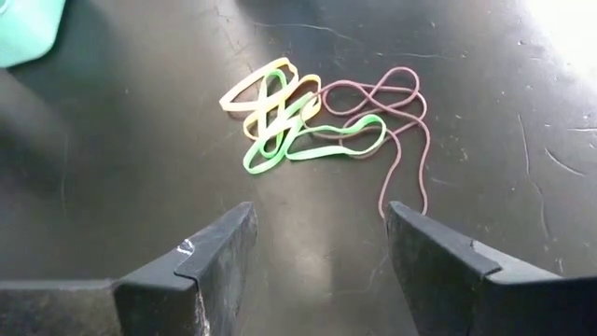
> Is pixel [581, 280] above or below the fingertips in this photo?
In the photo, pixel [581, 280] is below the fingertips.
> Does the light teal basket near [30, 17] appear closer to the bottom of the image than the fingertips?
No.
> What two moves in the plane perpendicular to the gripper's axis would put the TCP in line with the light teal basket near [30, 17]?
Go 30.6 cm left and 9.4 cm up.
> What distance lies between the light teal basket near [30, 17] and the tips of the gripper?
Looks like 42.1 cm.
